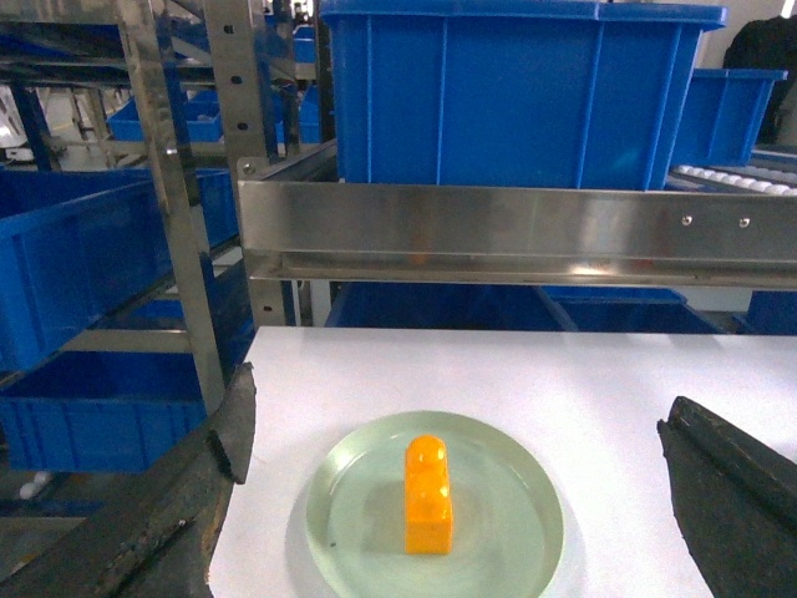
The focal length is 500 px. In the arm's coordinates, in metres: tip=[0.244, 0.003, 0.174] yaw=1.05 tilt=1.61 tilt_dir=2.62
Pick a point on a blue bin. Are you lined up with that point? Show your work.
Blue bin: pixel (488, 92)
Spot straight below the gripper: below the picture
Error right in the picture ≈ 0.065 m
Error up in the picture ≈ 0.412 m
Picture right, in the arm's axes = (cos(yaw), sin(yaw)) = (cos(1.05), sin(1.05)) = (0.498, 0.867)
Picture up, in the arm's axes = (-sin(yaw), cos(yaw)) = (-0.867, 0.498)
Move = error right × picture right + error up × picture up = 0.065 × (0.498, 0.867) + 0.412 × (-0.867, 0.498) = (-0.325, 0.262) m
Goal = tip + move = (0.244, 0.003) + (-0.325, 0.262) = (-0.081, 0.265) m
Length of the move = √((-0.325)² + 0.262²) = 0.417 m
Lined up (within 0.02 m)? 0.417 ≥ 0.02, so no
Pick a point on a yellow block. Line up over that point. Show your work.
Yellow block: pixel (427, 486)
Spot straight below the gripper: below the picture
Error right in the picture ≈ 0.005 m
Error up in the picture ≈ 0.153 m
Picture right, in the arm's axes = (cos(yaw), sin(yaw)) = (cos(1.05), sin(1.05)) = (0.498, 0.867)
Picture up, in the arm's axes = (-sin(yaw), cos(yaw)) = (-0.867, 0.498)
Move = error right × picture right + error up × picture up = 0.005 × (0.498, 0.867) + 0.153 × (-0.867, 0.498) = (-0.130, 0.081) m
Goal = tip + move = (0.244, 0.003) + (-0.130, 0.081) = (0.114, 0.084) m
Length of the move = √((-0.130)² + 0.081²) = 0.153 m
Lined up before the move (within 0.02 m)? 0.153 ≥ 0.02, so no
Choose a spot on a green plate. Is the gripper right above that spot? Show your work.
Green plate: pixel (504, 555)
Spot straight below the gripper: below the picture
Error right in the picture ≈ 0.059 m
Error up in the picture ≈ 0.141 m
Picture right, in the arm's axes = (cos(yaw), sin(yaw)) = (cos(1.05), sin(1.05)) = (0.498, 0.867)
Picture up, in the arm's axes = (-sin(yaw), cos(yaw)) = (-0.867, 0.498)
Move = error right × picture right + error up × picture up = 0.059 × (0.498, 0.867) + 0.141 × (-0.867, 0.498) = (-0.093, 0.121) m
Goal = tip + move = (0.244, 0.003) + (-0.093, 0.121) = (0.151, 0.124) m
Length of the move = √((-0.093)² + 0.121²) = 0.153 m
Lined up (within 0.02 m)? 0.153 ≥ 0.02, so no
